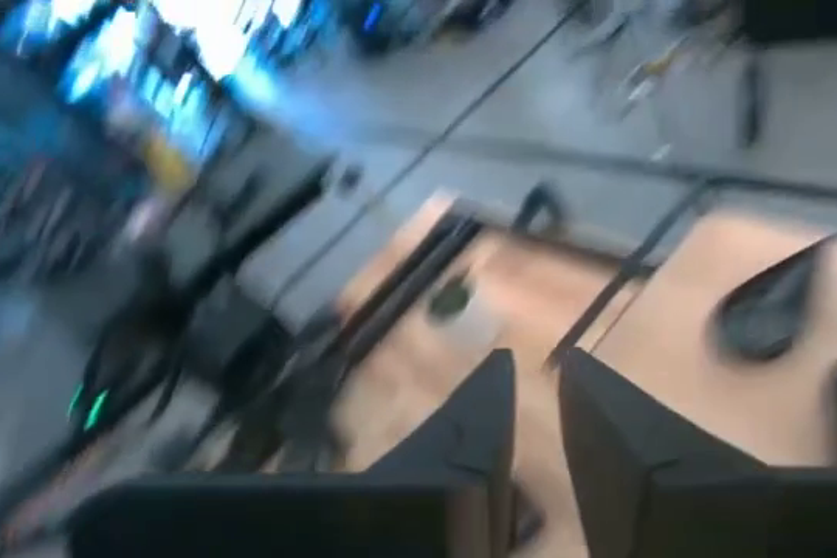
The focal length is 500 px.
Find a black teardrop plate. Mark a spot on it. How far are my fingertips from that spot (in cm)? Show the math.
Where the fingertips would meet: at (540, 368), depth ~ 10.9 cm
Black teardrop plate: at (761, 315), depth ~ 32.3 cm
Ahead = object depth - fingertip depth = 32.3 - 10.9 = 21.4 cm
Right of the fingertips ~ 16.4 cm
Down from the fingertips ~ 0.2 cm
Total distance = sqrt(ahead**2 + right**2 + down**2) = sqrt(21.4**2 + 16.4**2 + 0.2**2) = 27.0 cm
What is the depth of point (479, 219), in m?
0.812
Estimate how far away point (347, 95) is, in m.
4.317
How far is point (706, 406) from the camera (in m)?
0.315
